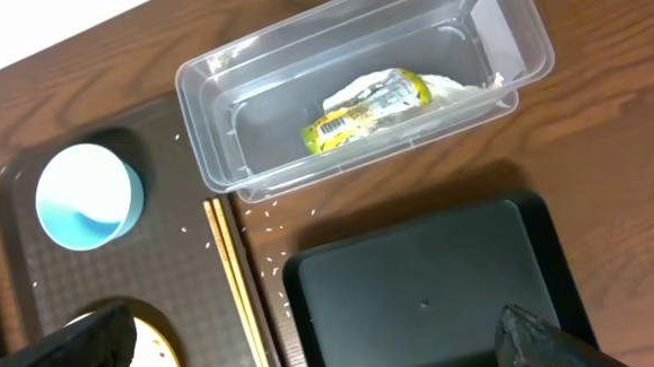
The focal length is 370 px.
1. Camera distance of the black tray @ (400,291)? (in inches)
15.6 inches
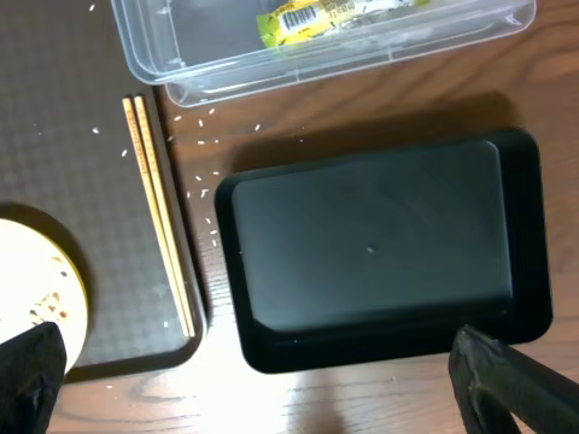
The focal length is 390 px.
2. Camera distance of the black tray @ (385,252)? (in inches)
14.5 inches
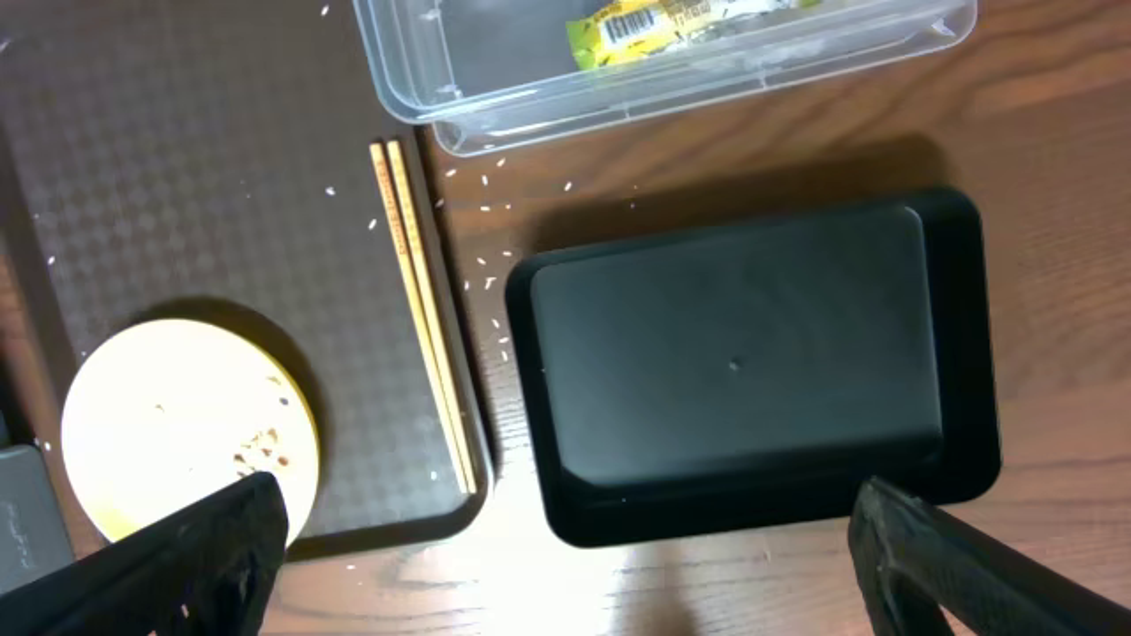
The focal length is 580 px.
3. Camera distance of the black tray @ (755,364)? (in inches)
14.5 inches
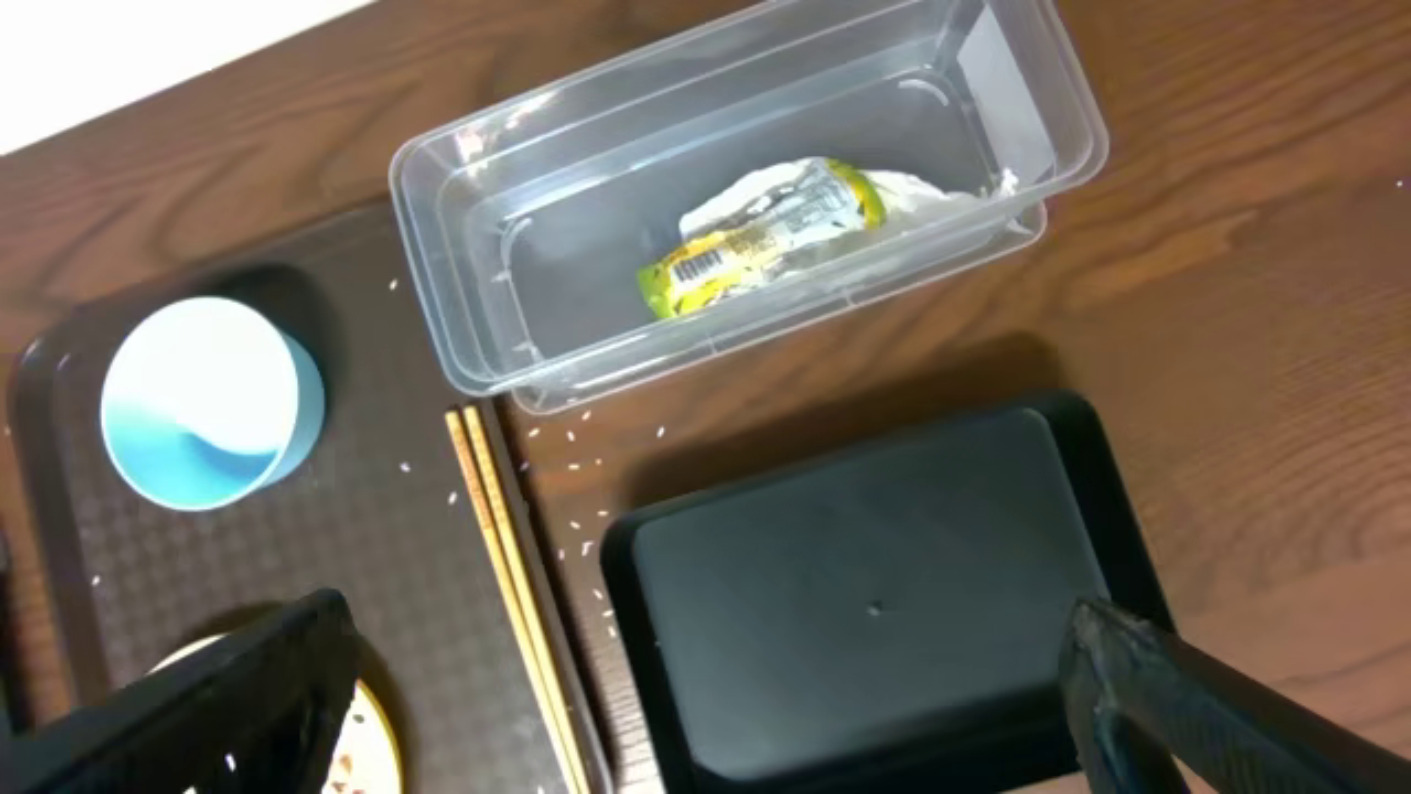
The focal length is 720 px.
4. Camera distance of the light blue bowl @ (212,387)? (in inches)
17.3 inches
